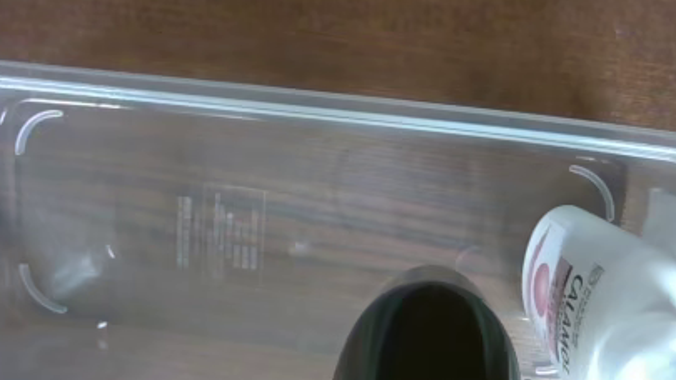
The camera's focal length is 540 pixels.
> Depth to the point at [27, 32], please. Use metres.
Estimated at 0.267m.
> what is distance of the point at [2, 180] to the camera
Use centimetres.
Roughly 27.9cm.
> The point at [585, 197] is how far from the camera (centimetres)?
Somewhere near 23.2cm.
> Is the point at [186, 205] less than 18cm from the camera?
nope
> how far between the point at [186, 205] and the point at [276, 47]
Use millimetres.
My estimate is 85mm.
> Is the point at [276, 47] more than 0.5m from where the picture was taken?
nope
